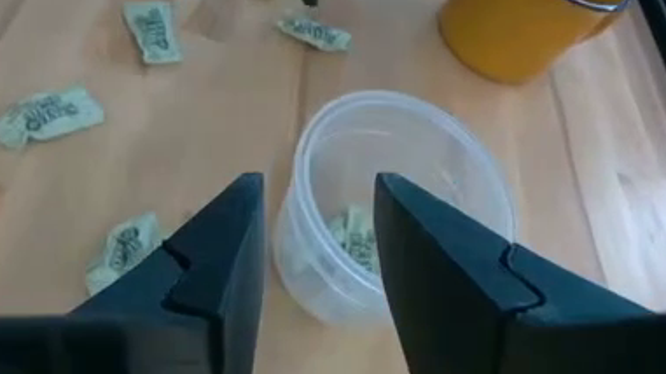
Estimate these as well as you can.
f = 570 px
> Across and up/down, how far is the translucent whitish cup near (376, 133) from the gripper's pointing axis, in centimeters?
Right 4.0 centimetres / down 6.1 centimetres.
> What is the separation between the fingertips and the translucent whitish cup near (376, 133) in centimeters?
19.0 centimetres.
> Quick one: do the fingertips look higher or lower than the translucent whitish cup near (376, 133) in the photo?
Lower.
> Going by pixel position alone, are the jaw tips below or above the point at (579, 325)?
Above.
